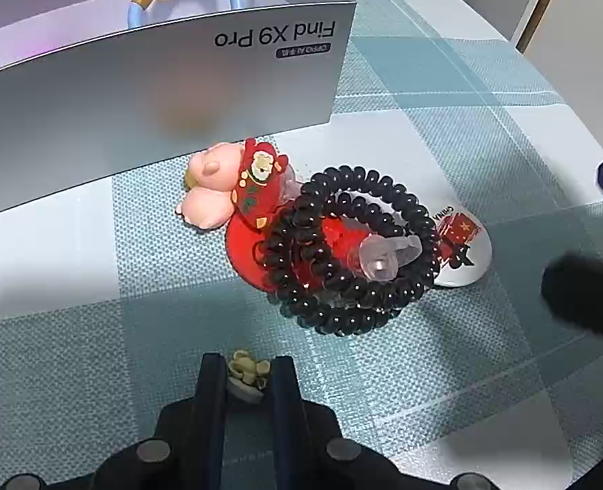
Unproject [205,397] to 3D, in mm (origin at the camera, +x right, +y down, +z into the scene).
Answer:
(-22, 36, 93)

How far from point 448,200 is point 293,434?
0.419 feet

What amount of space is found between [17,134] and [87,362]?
82 mm

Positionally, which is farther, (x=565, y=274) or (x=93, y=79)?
(x=93, y=79)

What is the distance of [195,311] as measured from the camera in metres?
0.13

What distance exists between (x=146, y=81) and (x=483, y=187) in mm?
150

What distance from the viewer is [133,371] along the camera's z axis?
0.388 ft

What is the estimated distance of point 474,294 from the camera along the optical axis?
0.15 m

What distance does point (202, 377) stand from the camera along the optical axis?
102 millimetres

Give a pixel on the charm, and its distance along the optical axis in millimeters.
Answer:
(247, 369), 118 millimeters

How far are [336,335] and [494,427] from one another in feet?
0.21

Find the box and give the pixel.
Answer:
(108, 101)

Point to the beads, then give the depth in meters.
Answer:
(348, 259), 0.134 meters

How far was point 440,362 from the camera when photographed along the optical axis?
0.445 feet

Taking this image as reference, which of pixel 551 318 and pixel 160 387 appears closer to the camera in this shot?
pixel 160 387

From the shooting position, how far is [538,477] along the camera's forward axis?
0.12m

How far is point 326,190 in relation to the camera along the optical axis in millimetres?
140

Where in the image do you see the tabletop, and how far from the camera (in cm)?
(26, 348), 11.4 cm

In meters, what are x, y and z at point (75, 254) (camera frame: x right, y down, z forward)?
(-0.080, 0.003, 0.136)

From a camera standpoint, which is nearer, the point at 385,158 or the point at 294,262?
the point at 294,262

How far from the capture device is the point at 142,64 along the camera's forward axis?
12.3 centimetres
